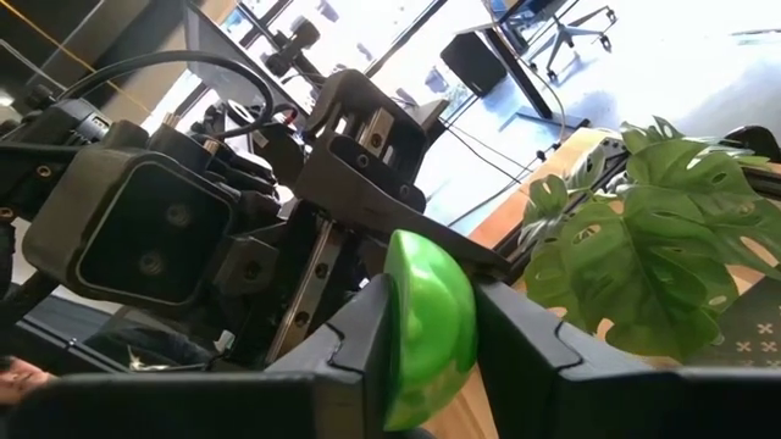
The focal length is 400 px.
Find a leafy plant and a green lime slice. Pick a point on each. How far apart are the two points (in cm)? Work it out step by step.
Leafy plant: at (632, 254), depth ≈ 25.0 cm
Green lime slice: at (435, 331), depth ≈ 8.3 cm
Difference in the image plane ≈ 14.2 cm
Depth difference = 25.0 - 8.3 = 16.7 cm
Distance = sqrt(difference in the image plane^2 + depth difference^2) = sqrt(14.2^2 + 16.7^2) = 21.9 cm
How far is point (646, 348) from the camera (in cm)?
25.2
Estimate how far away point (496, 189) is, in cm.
239.7
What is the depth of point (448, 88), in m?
3.370
